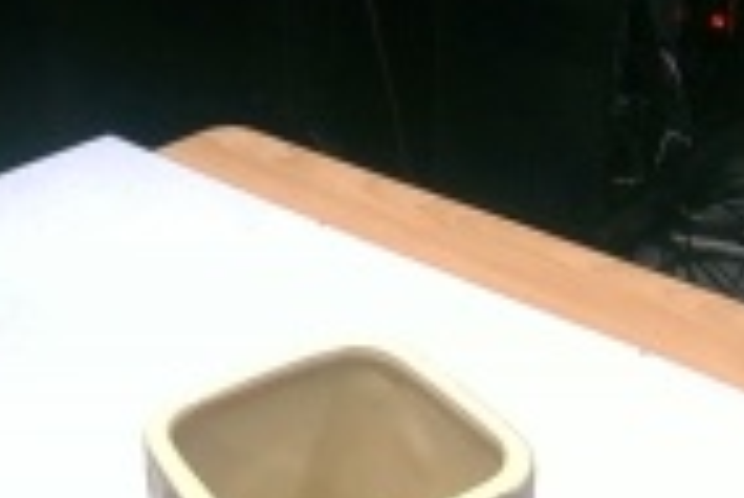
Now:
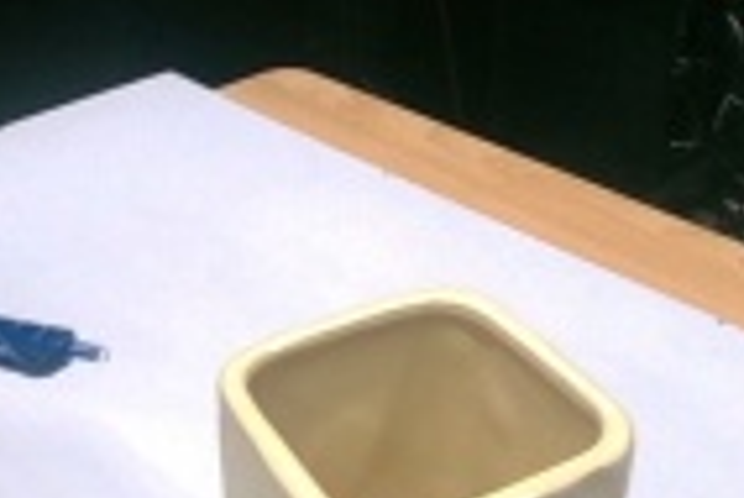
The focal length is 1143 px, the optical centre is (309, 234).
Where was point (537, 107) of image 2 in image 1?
[481, 151]
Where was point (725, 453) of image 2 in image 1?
[648, 478]
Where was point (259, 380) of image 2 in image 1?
[181, 430]
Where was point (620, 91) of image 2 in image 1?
[561, 132]
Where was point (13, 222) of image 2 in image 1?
out of view
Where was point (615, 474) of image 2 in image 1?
out of view
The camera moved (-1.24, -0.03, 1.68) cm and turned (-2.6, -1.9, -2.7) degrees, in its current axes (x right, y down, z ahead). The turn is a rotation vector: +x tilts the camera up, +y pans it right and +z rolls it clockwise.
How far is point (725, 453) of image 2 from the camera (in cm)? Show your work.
In image 1: (648, 478)
Lens distortion: small
Corrected for the turn = (648, 478) rotated by (2.6, 1.9, 2.7) degrees = (676, 443)
Parallax in x = 676 - 725 = -49 px
Pixels from centre = 676 - 309 = 367 px
Depth = (focal length × move right - pixels from centre × move ahead) / parallax = (1143 × (-1.24) - 367 × 1.68) / (-49) = (-1417.32 - 616.56) / (-49) = -2033.88 / (-49) = 41.5 cm
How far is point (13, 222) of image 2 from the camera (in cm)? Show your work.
In image 1: out of view, so can't triangulate
Depth by eye ≈ 57.2 cm
